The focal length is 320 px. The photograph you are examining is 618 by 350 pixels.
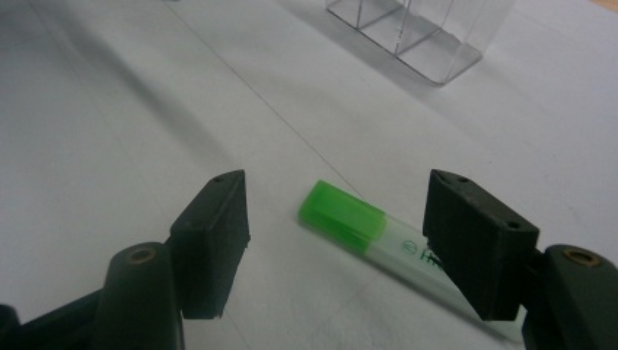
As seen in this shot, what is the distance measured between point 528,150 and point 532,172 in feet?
0.054

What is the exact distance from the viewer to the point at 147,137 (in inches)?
7.93

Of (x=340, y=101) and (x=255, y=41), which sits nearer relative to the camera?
(x=340, y=101)

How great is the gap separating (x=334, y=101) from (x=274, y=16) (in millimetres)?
108

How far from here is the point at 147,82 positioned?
0.227 meters

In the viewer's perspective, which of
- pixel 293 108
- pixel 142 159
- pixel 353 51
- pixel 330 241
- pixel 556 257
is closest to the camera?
pixel 556 257

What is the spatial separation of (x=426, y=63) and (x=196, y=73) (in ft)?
0.561

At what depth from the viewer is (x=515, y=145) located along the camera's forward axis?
0.200 meters

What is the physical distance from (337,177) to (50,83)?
0.216 metres

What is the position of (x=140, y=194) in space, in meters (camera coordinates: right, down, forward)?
(-0.096, 0.012, 0.180)

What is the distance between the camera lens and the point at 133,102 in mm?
217

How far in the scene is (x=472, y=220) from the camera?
76 millimetres

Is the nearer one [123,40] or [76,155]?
[76,155]

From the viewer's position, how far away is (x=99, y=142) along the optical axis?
7.84 inches

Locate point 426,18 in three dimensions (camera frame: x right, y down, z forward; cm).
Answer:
(8.5, -11.3, 22.8)

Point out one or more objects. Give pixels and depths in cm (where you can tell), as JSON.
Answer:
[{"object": "highlighter", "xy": [369, 226], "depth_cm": 15.6}, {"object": "clear box", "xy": [416, 37]}]

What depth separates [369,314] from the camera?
149mm

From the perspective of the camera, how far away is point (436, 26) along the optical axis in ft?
0.743
